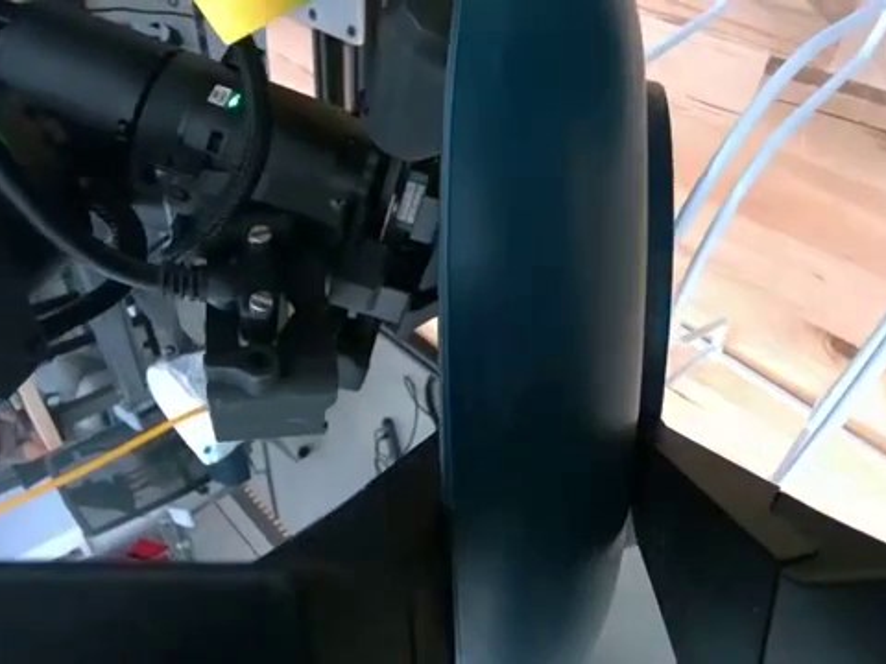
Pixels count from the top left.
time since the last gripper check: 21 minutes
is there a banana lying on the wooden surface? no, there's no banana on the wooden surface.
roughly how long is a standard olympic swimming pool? an olympic swimming pool is 50 metres long.
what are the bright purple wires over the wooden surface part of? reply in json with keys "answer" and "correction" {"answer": "they look like part of a wire rack", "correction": "the wires are white, not purple"}
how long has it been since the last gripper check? it's been 21 minutes since the last gripper check.
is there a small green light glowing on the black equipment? yes, a little green light is glowing on it.
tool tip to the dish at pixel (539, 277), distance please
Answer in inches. 1.8
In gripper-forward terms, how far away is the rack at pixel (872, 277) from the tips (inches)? 9.2
